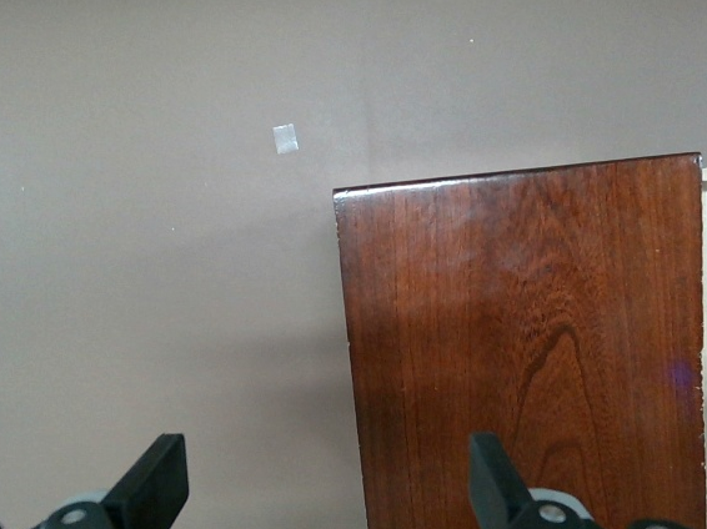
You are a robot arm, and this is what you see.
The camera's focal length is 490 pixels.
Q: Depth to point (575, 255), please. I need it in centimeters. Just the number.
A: 34.9
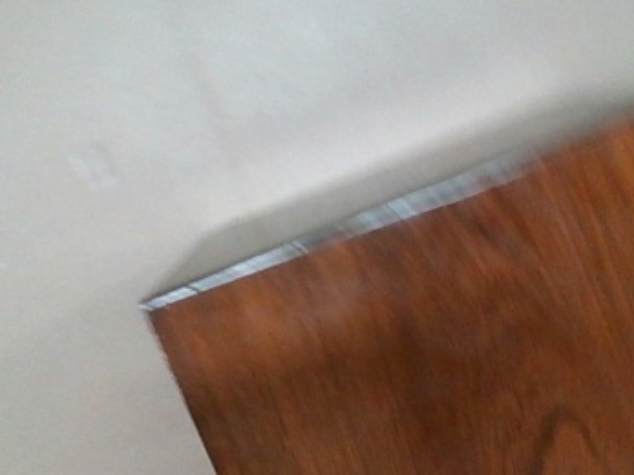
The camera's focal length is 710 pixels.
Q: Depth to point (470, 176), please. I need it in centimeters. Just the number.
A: 31.2
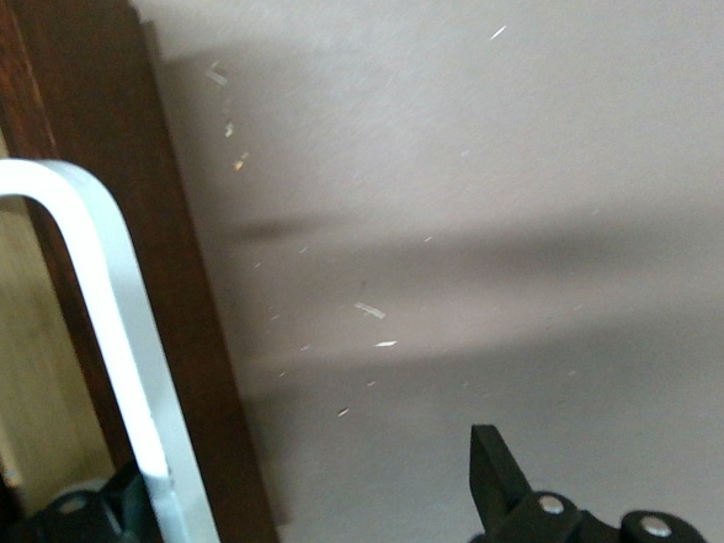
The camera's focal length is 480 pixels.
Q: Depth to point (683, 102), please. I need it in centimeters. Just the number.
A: 21.7
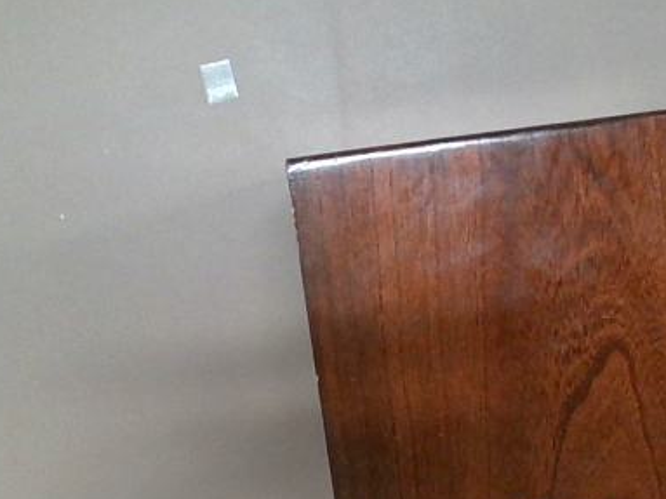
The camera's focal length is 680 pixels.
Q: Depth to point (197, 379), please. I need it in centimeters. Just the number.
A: 56.4
